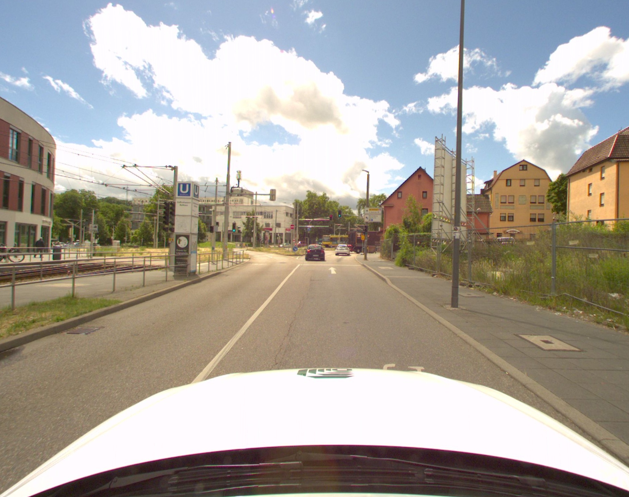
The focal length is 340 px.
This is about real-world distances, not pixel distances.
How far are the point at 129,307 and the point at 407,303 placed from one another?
6.64m

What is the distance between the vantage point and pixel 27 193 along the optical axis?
30785 mm

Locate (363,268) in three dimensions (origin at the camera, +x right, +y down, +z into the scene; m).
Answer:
(2.97, 1.20, 20.34)

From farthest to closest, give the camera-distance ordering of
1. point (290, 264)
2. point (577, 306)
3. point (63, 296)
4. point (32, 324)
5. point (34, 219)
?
1. point (34, 219)
2. point (290, 264)
3. point (63, 296)
4. point (577, 306)
5. point (32, 324)

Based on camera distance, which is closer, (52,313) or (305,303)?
(52,313)

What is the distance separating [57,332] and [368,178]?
28057mm

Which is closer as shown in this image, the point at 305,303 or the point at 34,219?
the point at 305,303

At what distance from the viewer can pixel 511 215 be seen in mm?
58989

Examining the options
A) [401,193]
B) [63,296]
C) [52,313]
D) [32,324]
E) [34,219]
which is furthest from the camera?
[401,193]

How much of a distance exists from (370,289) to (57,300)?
8266 mm

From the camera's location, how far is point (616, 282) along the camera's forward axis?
7987mm

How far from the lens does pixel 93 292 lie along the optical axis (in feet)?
29.8

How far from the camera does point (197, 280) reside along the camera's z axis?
13.1 meters

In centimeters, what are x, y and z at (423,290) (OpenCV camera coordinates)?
(347, 131, 1060)

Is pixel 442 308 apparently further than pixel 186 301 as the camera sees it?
No

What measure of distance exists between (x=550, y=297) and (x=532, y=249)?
528 centimetres

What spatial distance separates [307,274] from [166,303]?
28.2 feet

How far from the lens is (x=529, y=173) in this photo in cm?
5783

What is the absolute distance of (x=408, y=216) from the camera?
1681 inches

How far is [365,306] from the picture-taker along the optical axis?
26.3 ft

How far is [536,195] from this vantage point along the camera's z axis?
5766 centimetres

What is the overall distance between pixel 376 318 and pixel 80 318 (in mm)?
5659

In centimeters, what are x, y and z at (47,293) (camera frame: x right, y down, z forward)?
(-664, 111, 853)
